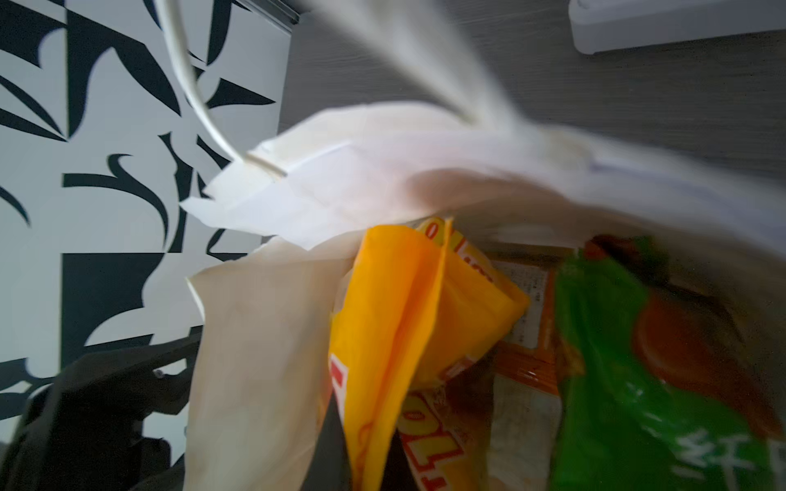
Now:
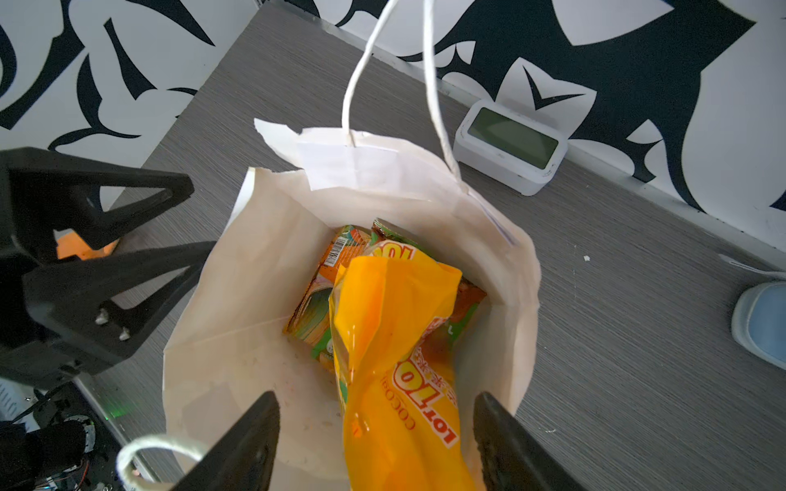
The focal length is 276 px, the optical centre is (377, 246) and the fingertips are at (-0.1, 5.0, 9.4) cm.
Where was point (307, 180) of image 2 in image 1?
[292, 244]
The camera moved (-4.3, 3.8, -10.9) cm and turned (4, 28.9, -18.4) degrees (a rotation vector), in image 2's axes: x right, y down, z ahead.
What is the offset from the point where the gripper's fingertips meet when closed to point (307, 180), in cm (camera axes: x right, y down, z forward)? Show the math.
Match in image 1: (292, 244)
Lens distortion: small
With the camera's turn undone = (292, 244) rotated by (-4, -28.9, 18.4) degrees = (99, 202)
Shift in x = 99 - 307 = -208 px
Pixels from centre = 99 - 377 = -278 px
Depth = (focal length * move right - pixels from centre * move ahead) / shift = (276 * (-4.3) - (-278) * (-10.9)) / (-208) = (-1186.8 - 3030.2) / (-208) = -4217 / (-208) = 20.3 cm
Right of the camera: about -5.2 cm
Down from the camera: about -4.6 cm
Offset = (right, down, depth) - fingertips = (-5.2, -4.6, 20.3) - (-0.1, 5.0, 9.4) = (-5.1, -9.6, 10.9) cm
Between the fingers? no
